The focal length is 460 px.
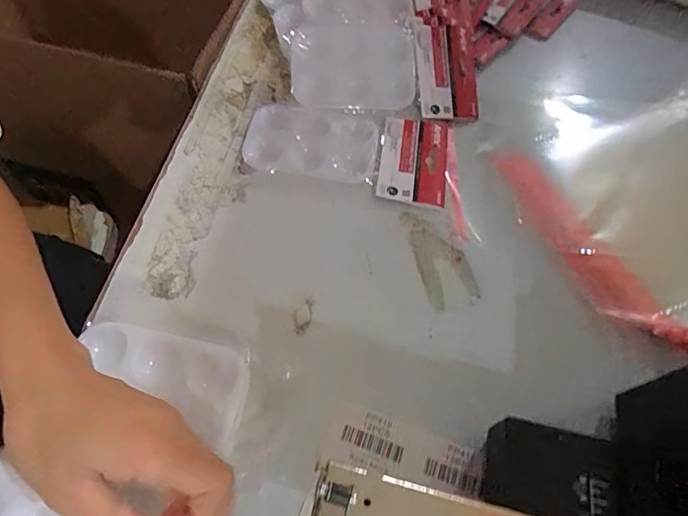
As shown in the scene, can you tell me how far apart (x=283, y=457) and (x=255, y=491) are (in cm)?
2.7

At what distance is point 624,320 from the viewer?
0.36 meters

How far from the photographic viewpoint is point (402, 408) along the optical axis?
13.23 inches

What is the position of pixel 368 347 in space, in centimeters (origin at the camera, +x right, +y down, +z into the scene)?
(1.9, 6.9, 35.7)

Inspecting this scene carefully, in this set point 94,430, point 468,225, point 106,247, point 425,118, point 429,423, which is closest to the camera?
point 94,430

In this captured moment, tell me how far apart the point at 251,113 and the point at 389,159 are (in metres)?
0.15

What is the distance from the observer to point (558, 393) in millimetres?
343

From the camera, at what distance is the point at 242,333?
35.0 centimetres

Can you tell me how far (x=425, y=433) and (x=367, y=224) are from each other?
0.579ft

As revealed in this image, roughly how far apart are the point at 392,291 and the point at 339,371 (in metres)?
0.08

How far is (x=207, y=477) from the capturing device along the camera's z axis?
0.721ft

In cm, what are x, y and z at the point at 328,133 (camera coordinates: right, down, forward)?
(-1.5, -12.1, 44.6)

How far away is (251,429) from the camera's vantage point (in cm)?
31.3

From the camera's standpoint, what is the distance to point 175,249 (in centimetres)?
38.6

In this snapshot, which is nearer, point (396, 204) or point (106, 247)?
point (396, 204)

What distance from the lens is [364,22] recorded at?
48.6cm

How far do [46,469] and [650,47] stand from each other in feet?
2.24

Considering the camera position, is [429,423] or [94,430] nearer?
[94,430]

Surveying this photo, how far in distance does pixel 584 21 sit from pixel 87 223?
0.64 metres

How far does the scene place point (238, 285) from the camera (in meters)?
0.38

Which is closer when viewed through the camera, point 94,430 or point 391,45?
point 94,430

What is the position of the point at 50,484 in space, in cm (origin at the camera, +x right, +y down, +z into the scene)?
(-13.1, 10.1, 20.1)

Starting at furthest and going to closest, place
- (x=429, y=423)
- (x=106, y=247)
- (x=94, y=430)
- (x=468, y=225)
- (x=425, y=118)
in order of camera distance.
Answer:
(x=106, y=247) > (x=425, y=118) > (x=468, y=225) > (x=429, y=423) > (x=94, y=430)
